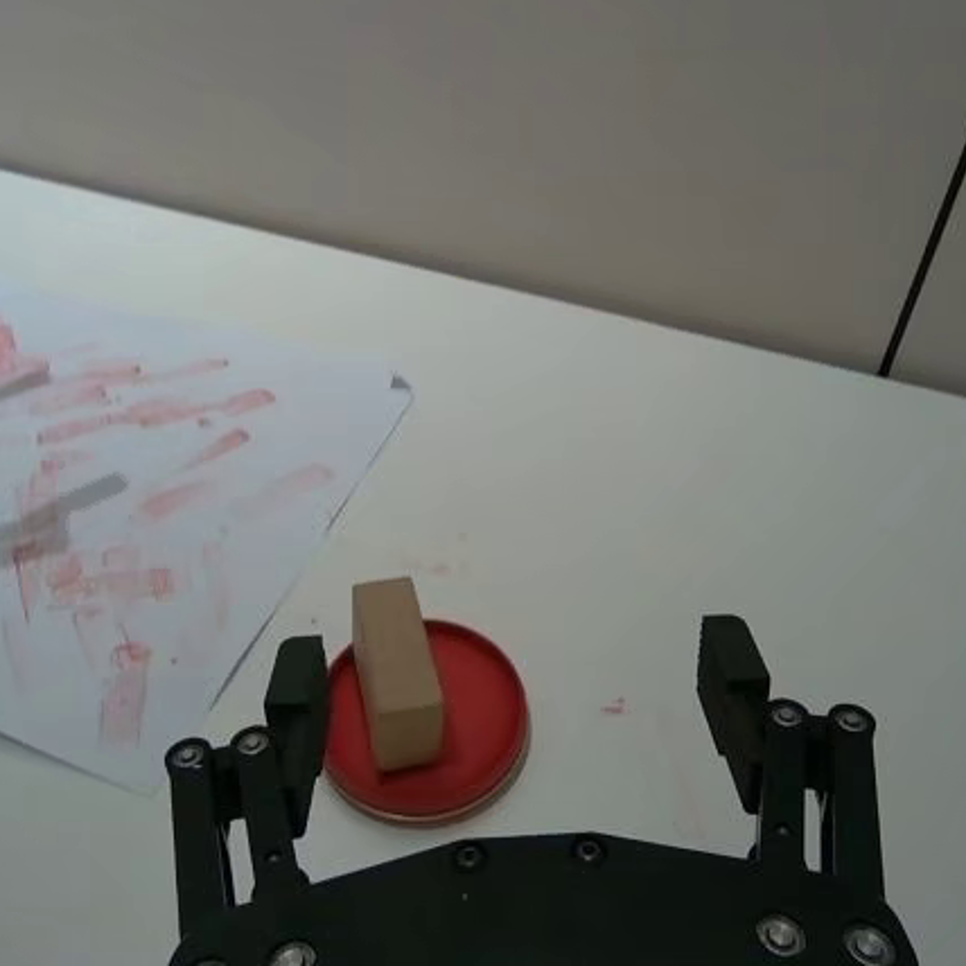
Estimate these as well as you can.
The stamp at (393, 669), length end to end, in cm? Probably 5.2 cm.
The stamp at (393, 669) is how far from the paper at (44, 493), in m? Roughly 0.185 m.
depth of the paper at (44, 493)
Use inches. Estimated at 13.5 in.
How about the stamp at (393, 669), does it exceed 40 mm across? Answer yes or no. no
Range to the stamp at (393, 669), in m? The depth is 0.239 m.
